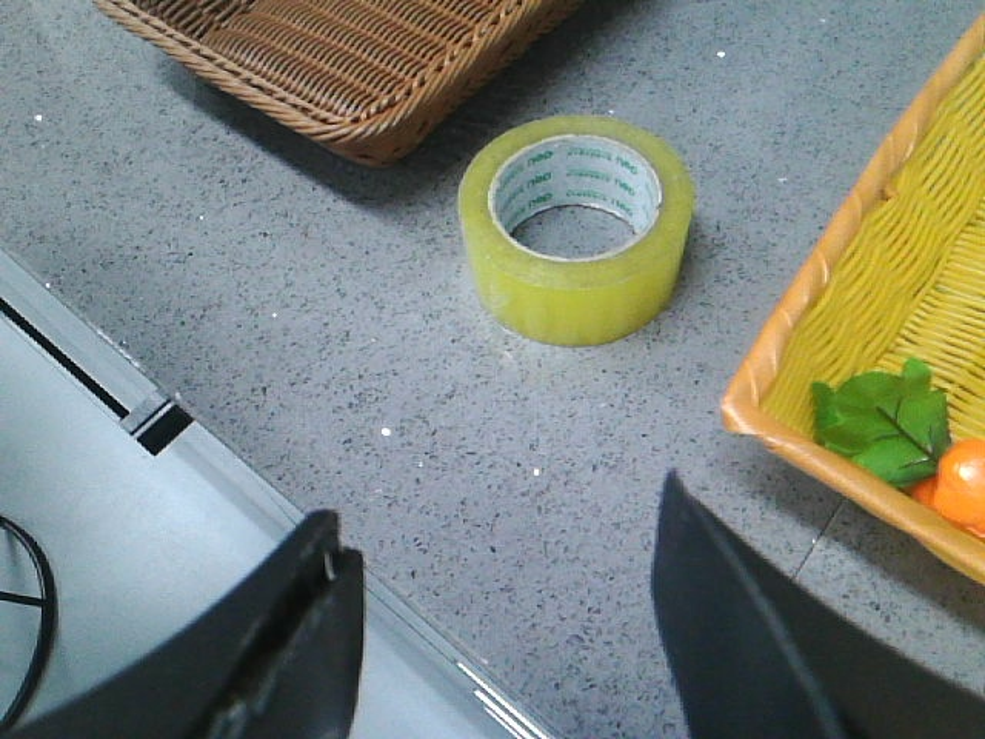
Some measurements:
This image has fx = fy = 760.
Measured along the approach axis, the fingertips are short of the green leaf at (x=884, y=419) by 16 centimeters.
Measured against the claw, the tape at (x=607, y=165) lies right.
Centering the tool tip on the yellow basket at (x=887, y=291) calls for a sideways translation of 17 centimeters to the right.
Seen from the wrist camera, the green leaf at (x=884, y=419) is offset from the fingertips by 14 centimeters to the right.
For pointing at the tape, the required shift in the wrist image is up.
Only counting the approach direction, the tape is forward of the fingertip plane by 30 centimeters.
